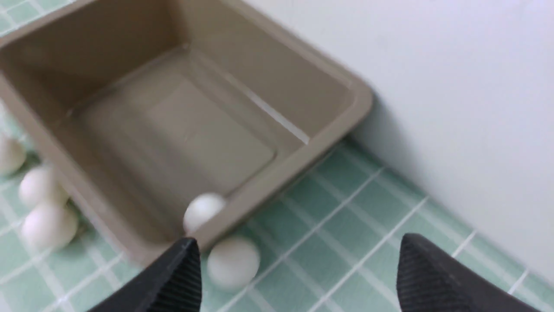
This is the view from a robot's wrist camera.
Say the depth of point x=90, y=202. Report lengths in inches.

About 10.5 in.

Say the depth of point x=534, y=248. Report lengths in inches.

About 12.1 in.

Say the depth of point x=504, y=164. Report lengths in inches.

About 10.9 in.

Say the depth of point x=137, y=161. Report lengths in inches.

About 15.4 in.

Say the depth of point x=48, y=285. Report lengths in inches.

About 12.8 in.

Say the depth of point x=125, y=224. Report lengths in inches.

About 10.2 in.

